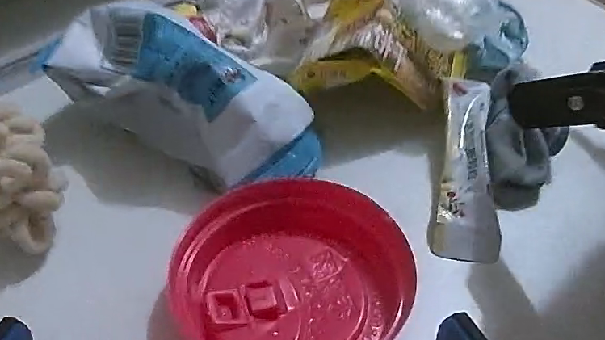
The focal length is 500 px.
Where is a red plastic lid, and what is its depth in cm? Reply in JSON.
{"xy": [292, 278], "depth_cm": 18.5}
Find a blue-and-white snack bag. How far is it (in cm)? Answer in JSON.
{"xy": [178, 92], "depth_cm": 21.0}
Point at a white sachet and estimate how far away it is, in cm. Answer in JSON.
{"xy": [461, 174], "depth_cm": 20.1}
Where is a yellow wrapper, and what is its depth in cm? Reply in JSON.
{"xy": [382, 44], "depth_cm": 21.7}
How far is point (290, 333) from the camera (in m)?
0.17
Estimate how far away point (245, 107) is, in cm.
20.0
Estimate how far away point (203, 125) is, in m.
0.21
